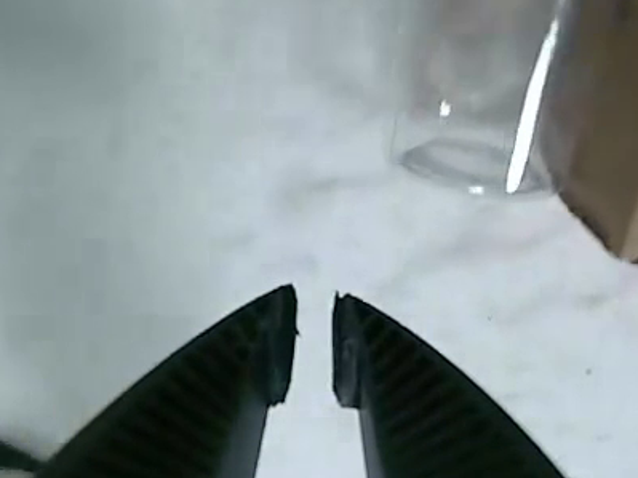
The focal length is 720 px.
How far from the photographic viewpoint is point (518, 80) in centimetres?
17.4

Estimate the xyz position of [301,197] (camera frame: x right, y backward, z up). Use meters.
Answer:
(-0.005, -0.188, 0.011)

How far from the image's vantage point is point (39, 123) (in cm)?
18.3

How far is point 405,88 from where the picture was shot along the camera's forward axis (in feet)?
0.578

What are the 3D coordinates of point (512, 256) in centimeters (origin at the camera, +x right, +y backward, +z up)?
(5.2, -19.3, -0.5)

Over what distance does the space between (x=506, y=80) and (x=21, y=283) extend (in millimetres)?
139

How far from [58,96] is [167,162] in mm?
30

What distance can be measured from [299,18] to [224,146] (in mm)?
37

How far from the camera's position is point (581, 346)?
20.3cm

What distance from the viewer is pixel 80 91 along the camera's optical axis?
0.590 ft

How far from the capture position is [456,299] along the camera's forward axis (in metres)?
0.198

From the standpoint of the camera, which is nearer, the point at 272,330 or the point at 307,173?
the point at 272,330

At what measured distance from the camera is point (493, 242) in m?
0.191

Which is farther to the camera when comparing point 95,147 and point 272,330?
point 95,147

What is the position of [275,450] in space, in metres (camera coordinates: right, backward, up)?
(-0.013, -0.220, -0.064)

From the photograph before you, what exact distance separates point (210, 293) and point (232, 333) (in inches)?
3.02

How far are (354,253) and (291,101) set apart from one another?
1.73 inches

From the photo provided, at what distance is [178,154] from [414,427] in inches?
4.23

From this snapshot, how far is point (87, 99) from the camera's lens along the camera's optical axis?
180 millimetres

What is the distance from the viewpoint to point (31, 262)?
0.198 meters
